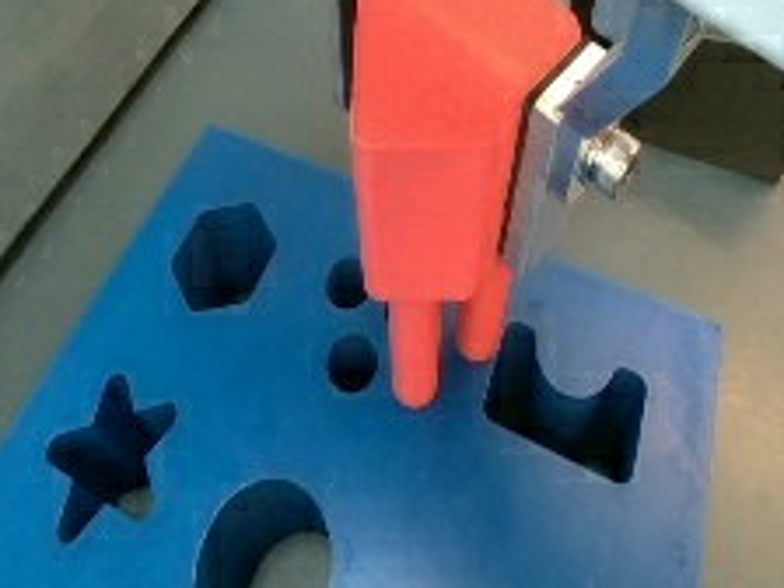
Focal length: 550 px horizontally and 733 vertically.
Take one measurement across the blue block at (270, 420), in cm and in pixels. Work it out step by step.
Physical size ≈ 24.6 cm
Opposite edges: (19, 420), (712, 420)
Apparent size = 712 − 19 = 693 px
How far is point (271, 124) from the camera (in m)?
0.33
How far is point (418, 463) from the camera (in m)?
0.18
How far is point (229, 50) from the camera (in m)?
0.37
